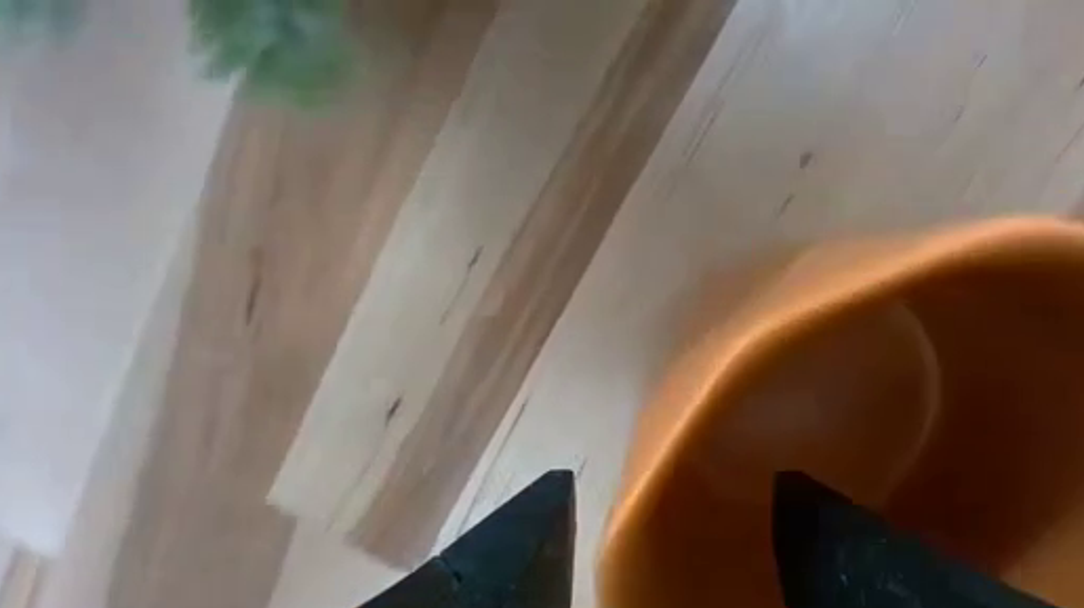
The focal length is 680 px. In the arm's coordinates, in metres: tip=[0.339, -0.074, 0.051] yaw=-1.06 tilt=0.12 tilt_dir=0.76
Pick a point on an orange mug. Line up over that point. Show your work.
Orange mug: at (1017, 375)
Spot straight below the gripper: (670, 407)
Error right in the picture: about 0.068 m
Error up in the picture: about 0.013 m
Picture right, in the arm's axes = (cos(yaw), sin(yaw)) = (cos(-1.06), sin(-1.06)) = (0.489, -0.872)
Picture up, in the arm's axes = (-sin(yaw), cos(yaw)) = (0.872, 0.489)
Move = error right * picture right + error up * picture up = 0.068 * (0.489, -0.872) + 0.013 * (0.872, 0.489) = (0.045, -0.053) m
Target = tip + move = (0.339, -0.074) + (0.045, -0.053) = (0.384, -0.127) m
Distance to move = sqrt(0.045^2 + (-0.053)^2) = 0.070 m
Lined up to begin with (within 0.02 m)? 0.070 >= 0.02, so no
